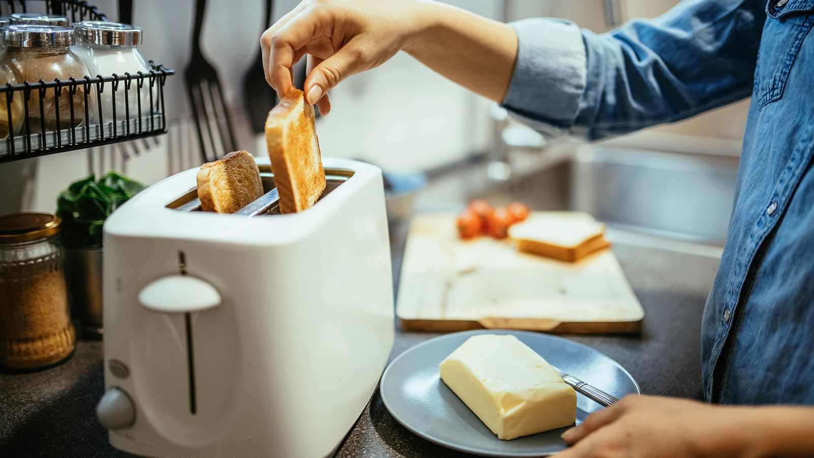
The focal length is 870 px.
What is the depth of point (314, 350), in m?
0.59
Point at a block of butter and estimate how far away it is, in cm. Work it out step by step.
Position in the image: (509, 386)
Edge pixels: (450, 354), (574, 421)
Apparent size = √((574 - 450)² + (421 - 354)²) = 141 px
True size ≈ 10.6 cm
Distance = focal length · true size / apparent size = 870 · 10.6 / 141 = 65.4 cm
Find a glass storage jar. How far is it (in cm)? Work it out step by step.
Position in the image: (112, 60)
Edge pixels: (98, 20), (131, 118)
Apparent size = √((131 - 98)² + (118 - 20)²) = 103 px
True size ≈ 8.5 cm
Distance = focal length · true size / apparent size = 870 · 8.5 / 103 = 71.8 cm
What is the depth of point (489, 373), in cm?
66.5
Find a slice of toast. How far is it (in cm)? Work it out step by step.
Position in the image: (295, 152)
Edge pixels: (288, 92), (301, 210)
Apparent size = √((301 - 288)² + (210 - 92)²) = 119 px
True size ≈ 8.8 cm
Distance = focal length · true size / apparent size = 870 · 8.8 / 119 = 64.3 cm
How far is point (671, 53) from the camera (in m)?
0.88
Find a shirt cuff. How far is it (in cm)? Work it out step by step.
Position in the image: (547, 74)
Edge pixels: (544, 132), (550, 19)
Apparent size = √((550 - 544)² + (132 - 19)²) = 113 px
True size ≈ 11.6 cm
Distance = focal length · true size / apparent size = 870 · 11.6 / 113 = 89.3 cm
